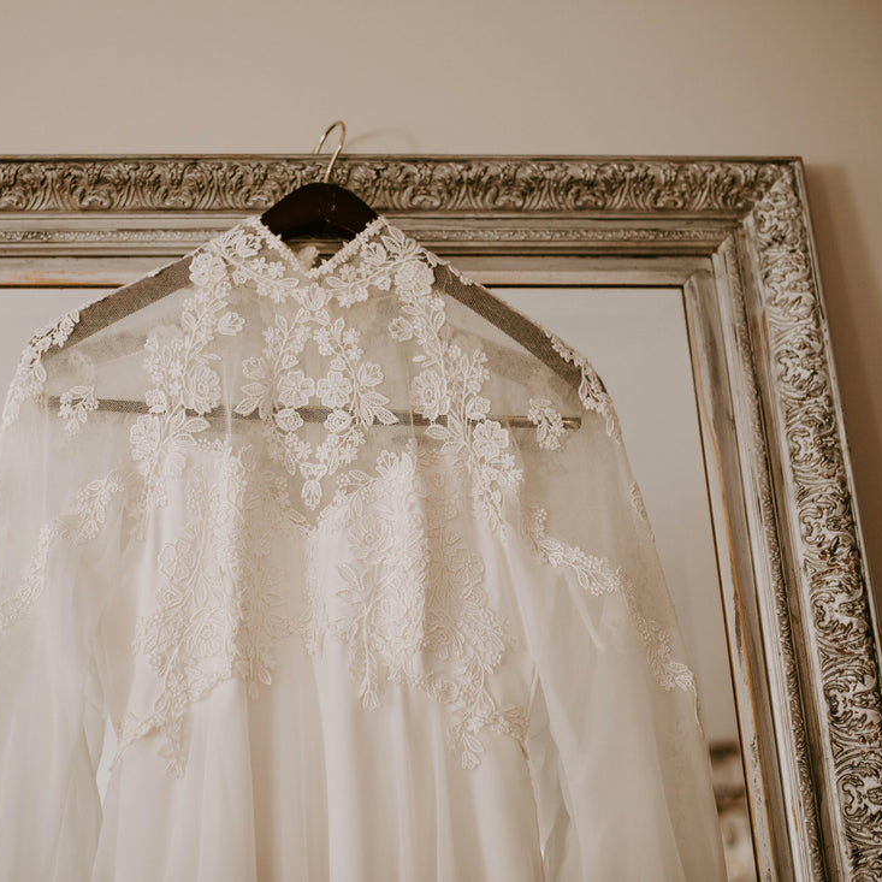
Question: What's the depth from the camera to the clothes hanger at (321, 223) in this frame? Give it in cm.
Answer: It's about 102.9cm away.

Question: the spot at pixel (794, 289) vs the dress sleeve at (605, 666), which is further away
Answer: The spot at pixel (794, 289) sits farther back.

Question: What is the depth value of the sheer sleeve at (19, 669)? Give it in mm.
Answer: 921mm.

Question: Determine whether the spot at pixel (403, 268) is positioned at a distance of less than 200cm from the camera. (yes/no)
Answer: Yes.

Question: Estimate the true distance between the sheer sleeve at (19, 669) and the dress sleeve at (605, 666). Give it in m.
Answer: Roughly 0.452m in a straight line.

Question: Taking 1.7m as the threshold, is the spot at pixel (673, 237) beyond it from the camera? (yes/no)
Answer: No.

